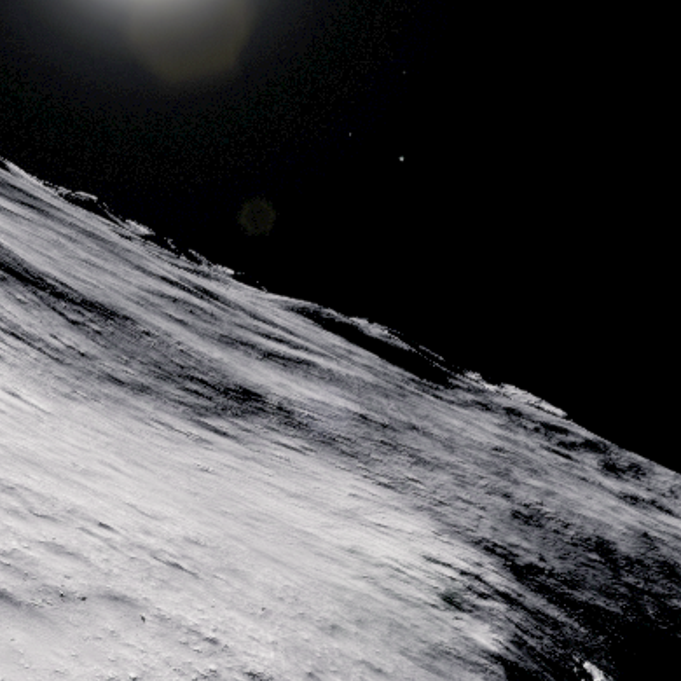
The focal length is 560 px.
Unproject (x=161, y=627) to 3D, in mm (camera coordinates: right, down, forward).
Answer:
(-2250, 3545, 7004)

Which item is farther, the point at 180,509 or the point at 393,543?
the point at 393,543

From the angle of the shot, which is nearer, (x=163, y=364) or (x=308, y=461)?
(x=308, y=461)

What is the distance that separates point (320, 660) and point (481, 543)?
91.1 ft

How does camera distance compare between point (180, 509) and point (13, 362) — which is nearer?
point (180, 509)

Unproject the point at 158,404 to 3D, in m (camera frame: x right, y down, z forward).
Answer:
(-9.93, 3.42, 29.59)

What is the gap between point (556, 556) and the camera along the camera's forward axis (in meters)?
41.9

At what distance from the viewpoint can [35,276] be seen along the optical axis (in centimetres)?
4003

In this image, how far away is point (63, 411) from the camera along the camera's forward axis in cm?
1880

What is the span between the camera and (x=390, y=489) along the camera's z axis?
119 ft

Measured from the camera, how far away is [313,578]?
537 inches

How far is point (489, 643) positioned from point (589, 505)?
5466 centimetres

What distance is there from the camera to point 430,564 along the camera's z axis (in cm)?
2367

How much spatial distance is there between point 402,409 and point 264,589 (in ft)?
218

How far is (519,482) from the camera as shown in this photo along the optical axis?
201ft

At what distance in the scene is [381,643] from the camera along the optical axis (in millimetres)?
11867

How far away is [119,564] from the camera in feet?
26.7

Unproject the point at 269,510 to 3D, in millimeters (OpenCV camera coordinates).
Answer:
(-2561, 5893, 19777)

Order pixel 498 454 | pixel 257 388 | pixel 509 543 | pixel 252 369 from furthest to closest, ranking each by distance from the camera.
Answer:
pixel 498 454 → pixel 252 369 → pixel 257 388 → pixel 509 543

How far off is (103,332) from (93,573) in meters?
33.2

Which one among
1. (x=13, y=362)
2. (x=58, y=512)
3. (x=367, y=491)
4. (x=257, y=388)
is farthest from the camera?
(x=257, y=388)

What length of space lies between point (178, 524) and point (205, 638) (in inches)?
197

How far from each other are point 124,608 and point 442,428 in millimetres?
71050
